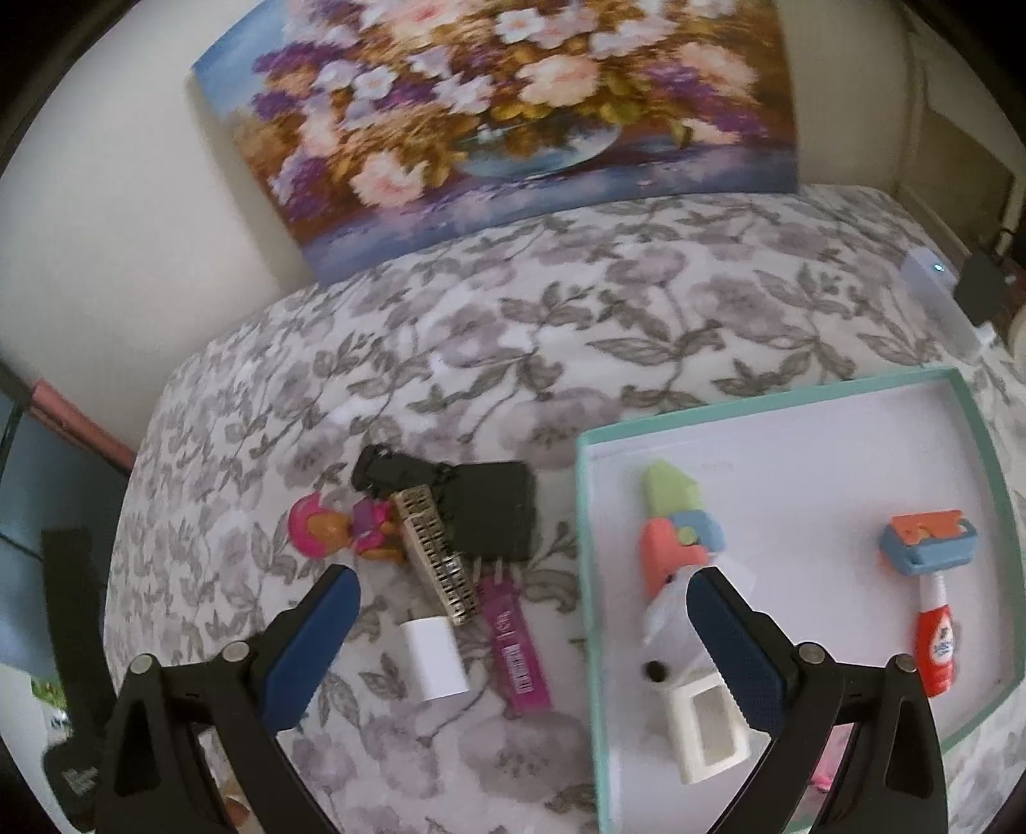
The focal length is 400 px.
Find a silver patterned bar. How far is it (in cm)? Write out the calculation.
Position in the image: (437, 562)
Edges: (403, 491), (466, 621)
Size in pixels = √((466 − 403)² + (621 − 491)²) = 144 px
Physical size ≈ 7.8 cm
Depth = focal length × physical size / size in pixels = 400 × 7.8 / 144 = 21.7 cm
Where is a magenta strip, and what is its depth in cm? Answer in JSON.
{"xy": [520, 648], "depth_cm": 18.4}
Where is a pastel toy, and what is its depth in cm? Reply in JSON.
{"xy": [677, 523], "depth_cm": 17.6}
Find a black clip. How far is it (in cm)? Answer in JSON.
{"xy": [392, 472], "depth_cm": 23.1}
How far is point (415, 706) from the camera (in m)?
0.19
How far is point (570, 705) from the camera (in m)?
0.17
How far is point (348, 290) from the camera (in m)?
0.40
